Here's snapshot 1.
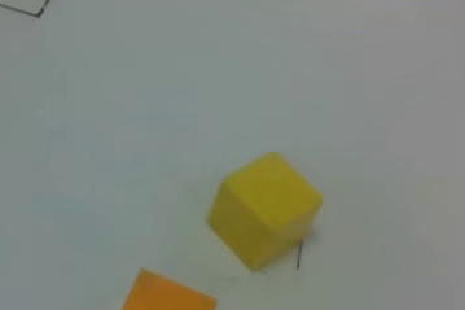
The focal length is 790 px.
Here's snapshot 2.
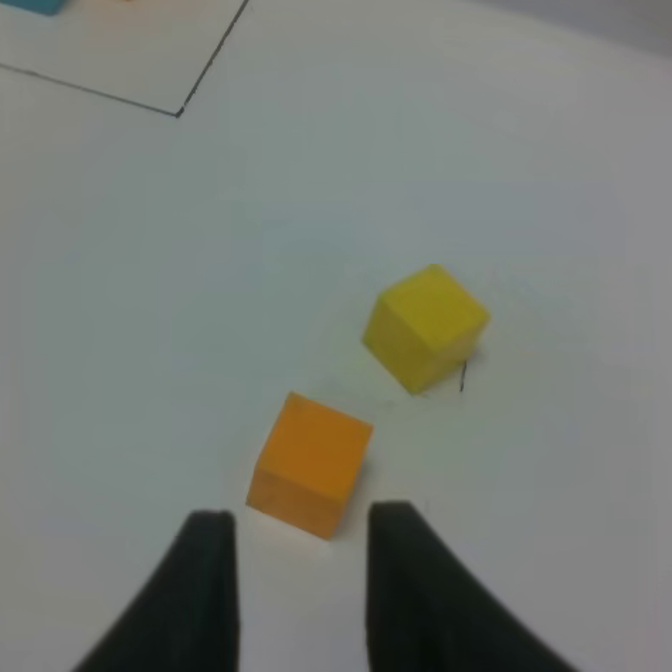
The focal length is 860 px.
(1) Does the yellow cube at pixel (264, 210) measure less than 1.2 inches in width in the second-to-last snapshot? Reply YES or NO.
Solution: NO
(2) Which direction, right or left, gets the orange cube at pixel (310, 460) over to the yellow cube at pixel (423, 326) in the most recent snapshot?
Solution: right
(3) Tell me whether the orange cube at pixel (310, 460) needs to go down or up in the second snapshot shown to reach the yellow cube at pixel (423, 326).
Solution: up
